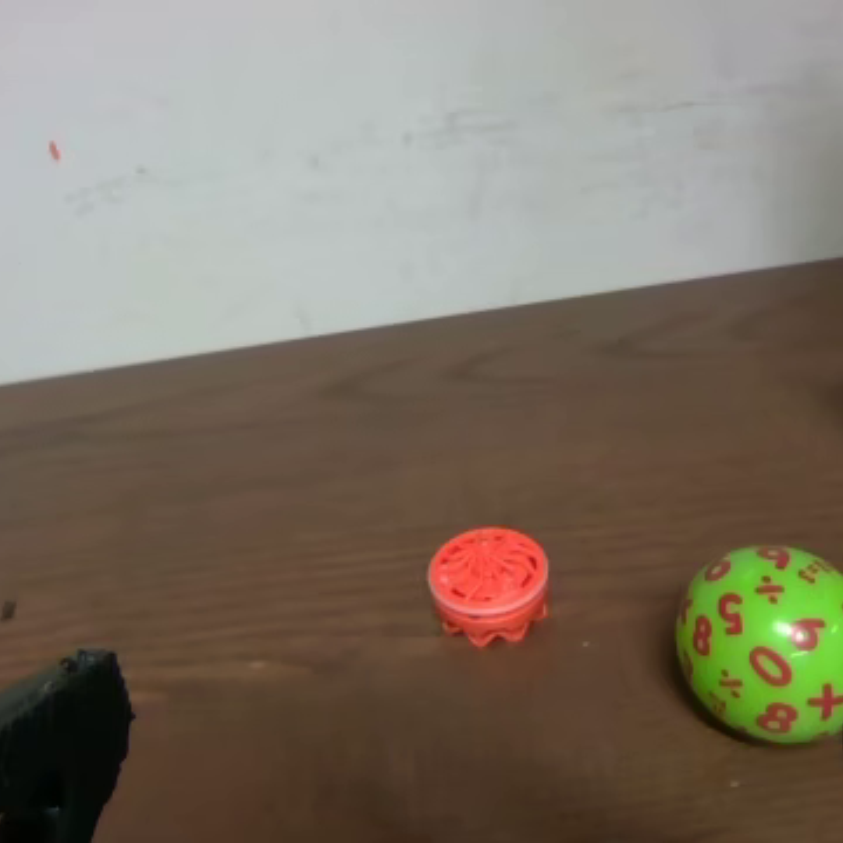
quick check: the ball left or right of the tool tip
right

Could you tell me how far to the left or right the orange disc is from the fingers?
0.5cm right

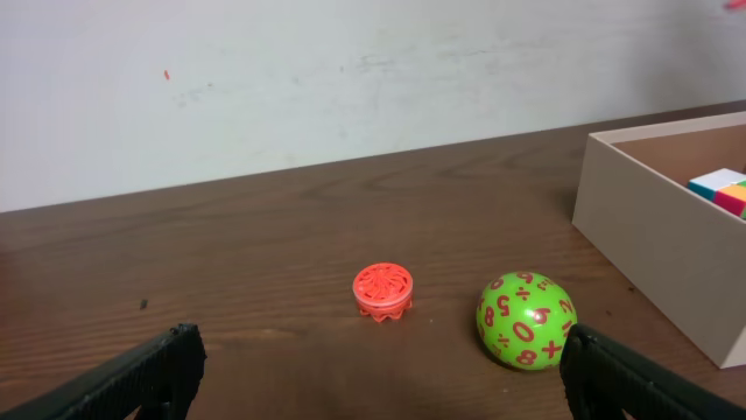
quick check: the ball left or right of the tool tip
right

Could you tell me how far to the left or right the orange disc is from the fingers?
0.5cm right

